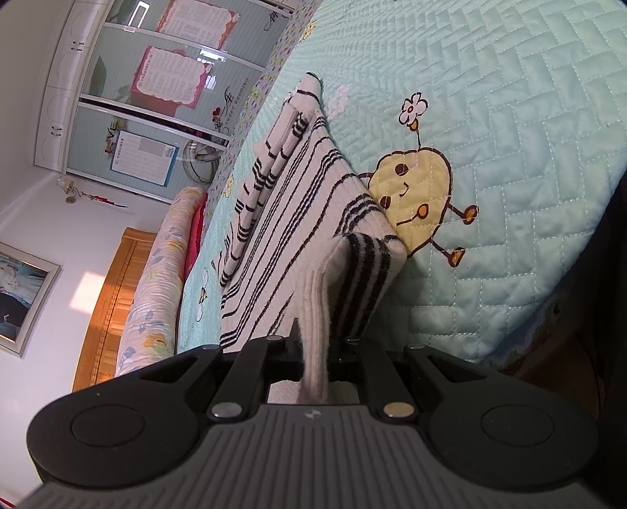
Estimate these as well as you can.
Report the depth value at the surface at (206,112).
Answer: About 2145 mm
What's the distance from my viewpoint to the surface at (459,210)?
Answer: About 143 mm
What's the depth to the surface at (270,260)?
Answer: About 348 mm
